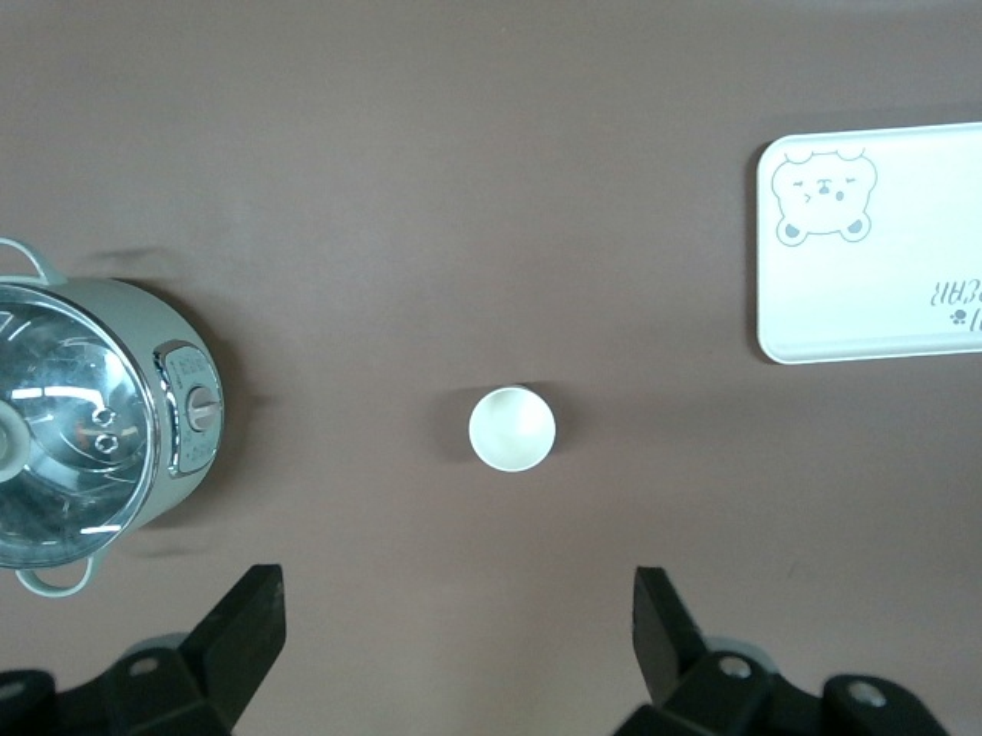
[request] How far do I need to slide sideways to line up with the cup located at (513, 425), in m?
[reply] right: 0.03 metres
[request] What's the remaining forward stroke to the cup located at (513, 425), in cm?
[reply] around 40 centimetres
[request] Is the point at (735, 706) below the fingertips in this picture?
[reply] yes
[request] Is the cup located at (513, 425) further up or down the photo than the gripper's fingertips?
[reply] up
